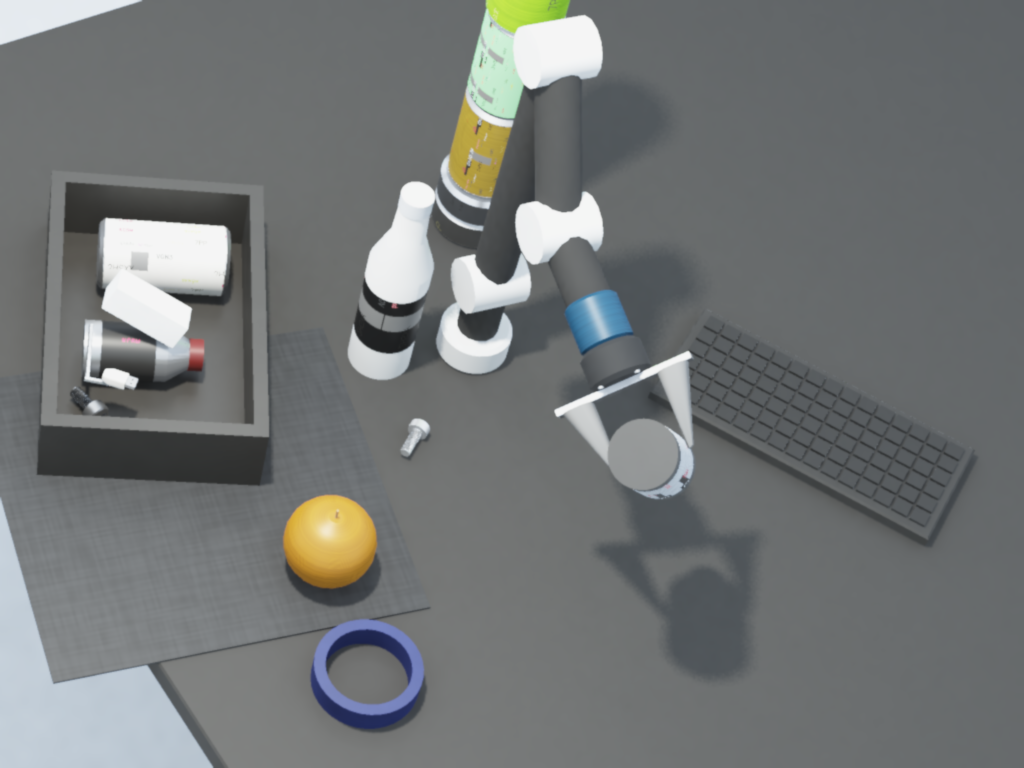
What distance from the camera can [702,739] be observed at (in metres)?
2.25

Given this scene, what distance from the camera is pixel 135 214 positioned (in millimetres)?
2441

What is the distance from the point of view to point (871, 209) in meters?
2.69

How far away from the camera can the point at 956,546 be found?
7.989 feet

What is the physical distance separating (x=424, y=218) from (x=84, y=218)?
373 millimetres

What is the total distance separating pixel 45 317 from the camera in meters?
2.29

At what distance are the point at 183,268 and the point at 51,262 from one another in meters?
0.13

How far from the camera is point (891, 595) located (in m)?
2.38

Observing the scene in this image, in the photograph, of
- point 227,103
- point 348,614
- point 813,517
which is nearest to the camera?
point 348,614

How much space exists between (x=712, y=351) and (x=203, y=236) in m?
0.51

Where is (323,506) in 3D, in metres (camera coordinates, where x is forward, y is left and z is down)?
(2.228, 0.165, 0.107)

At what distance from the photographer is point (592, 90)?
8.928ft

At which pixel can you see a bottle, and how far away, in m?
[651,459], 2.088 m

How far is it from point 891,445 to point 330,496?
1.897 feet

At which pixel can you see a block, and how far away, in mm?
(146, 308), 2294 mm

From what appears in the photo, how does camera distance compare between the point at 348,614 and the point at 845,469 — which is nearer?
the point at 348,614

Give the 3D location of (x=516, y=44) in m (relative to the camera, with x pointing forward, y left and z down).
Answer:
(2.159, -0.004, -0.288)

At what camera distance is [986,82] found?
2.85m

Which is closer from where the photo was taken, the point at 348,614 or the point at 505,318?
the point at 348,614
